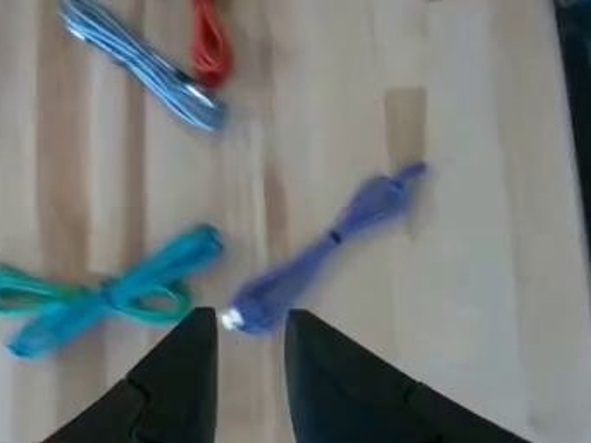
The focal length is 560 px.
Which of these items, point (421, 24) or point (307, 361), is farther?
point (421, 24)

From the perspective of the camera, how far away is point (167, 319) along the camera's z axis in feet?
1.280

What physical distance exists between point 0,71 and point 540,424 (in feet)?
1.570

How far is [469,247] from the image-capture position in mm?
429

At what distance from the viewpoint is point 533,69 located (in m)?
0.460

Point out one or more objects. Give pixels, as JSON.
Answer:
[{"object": "teal cable", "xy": [102, 292]}, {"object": "purple cable", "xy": [323, 250]}]

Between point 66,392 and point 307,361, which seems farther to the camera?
point 66,392

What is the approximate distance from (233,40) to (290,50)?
0.148ft

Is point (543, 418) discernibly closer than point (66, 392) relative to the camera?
No

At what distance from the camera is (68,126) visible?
416mm

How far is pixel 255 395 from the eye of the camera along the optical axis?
0.392 metres

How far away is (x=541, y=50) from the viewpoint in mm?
464

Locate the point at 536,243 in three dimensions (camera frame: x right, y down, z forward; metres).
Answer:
(0.169, 0.017, 0.434)

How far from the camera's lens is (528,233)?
0.435 m

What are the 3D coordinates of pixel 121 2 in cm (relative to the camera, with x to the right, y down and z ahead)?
(-14.1, -17.7, 44.0)

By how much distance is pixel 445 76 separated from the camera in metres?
0.453

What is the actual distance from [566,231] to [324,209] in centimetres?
17.2
